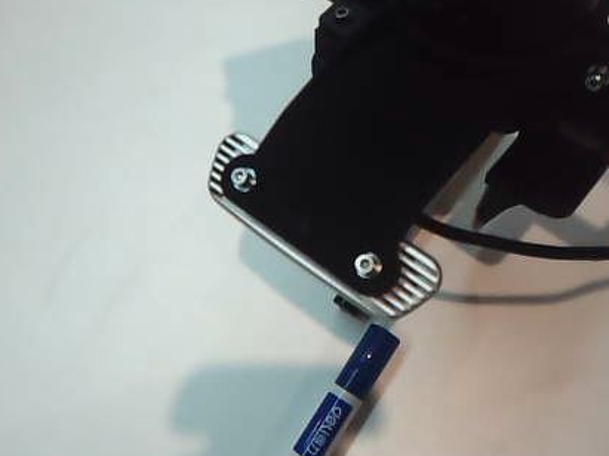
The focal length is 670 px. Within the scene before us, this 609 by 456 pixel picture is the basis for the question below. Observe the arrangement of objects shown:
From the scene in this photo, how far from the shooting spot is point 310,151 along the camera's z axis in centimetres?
18.9

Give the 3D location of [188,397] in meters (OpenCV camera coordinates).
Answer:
(-0.053, 0.077, 0.303)

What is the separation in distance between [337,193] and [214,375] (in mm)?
151

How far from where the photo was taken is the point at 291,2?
1.171ft

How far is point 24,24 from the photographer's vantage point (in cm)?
37.3

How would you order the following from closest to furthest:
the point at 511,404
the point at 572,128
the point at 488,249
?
the point at 572,128 < the point at 511,404 < the point at 488,249

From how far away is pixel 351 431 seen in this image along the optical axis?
0.949ft

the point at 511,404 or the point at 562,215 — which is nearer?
the point at 562,215

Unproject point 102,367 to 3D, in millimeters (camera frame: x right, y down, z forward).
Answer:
(-94, 66, 312)

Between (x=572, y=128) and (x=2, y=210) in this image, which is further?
(x=2, y=210)

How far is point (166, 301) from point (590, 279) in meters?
0.193

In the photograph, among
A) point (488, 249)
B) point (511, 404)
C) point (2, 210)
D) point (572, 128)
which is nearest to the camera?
point (572, 128)

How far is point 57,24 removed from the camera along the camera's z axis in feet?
1.216

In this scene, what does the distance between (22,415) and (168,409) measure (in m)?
0.070

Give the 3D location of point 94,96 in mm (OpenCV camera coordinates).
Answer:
(-110, -68, 355)

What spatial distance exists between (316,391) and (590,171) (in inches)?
5.93

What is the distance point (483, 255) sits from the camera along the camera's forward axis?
30.5cm

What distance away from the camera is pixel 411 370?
29.4cm

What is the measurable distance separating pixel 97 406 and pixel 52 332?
0.141ft

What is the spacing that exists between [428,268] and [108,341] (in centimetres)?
19.1

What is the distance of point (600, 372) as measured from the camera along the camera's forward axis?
11.18 inches

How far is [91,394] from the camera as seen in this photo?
0.309 meters

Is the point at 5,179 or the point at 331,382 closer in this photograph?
the point at 331,382
